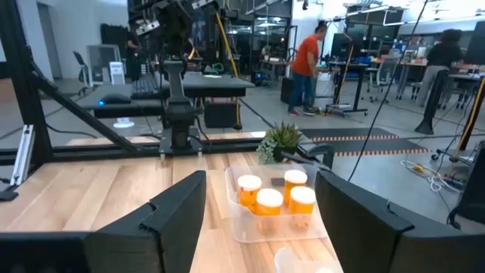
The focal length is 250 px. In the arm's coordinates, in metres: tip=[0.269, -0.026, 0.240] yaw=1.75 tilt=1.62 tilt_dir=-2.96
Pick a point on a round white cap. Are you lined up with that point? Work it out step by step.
Round white cap: at (295, 175)
Spot straight below the gripper: below the picture
Offset right in the picture ≈ 0.107 m
Offset up in the picture ≈ 0.359 m
Picture right, in the arm's axes = (cos(yaw), sin(yaw)) = (cos(1.75), sin(1.75)) = (-0.178, 0.984)
Picture up, in the arm's axes = (-sin(yaw), cos(yaw)) = (-0.984, -0.178)
Move = offset right × picture right + offset up × picture up = 0.107 × (-0.178, 0.984) + 0.359 × (-0.984, -0.178) = (-0.372, 0.041) m
New position = tip + move = (0.269, -0.026) + (-0.372, 0.041) = (-0.103, 0.015) m
Distance to move = √((-0.372)² + 0.041²) = 0.374 m
Lined up (within 0.02 m)? 0.374 ≥ 0.02, so no
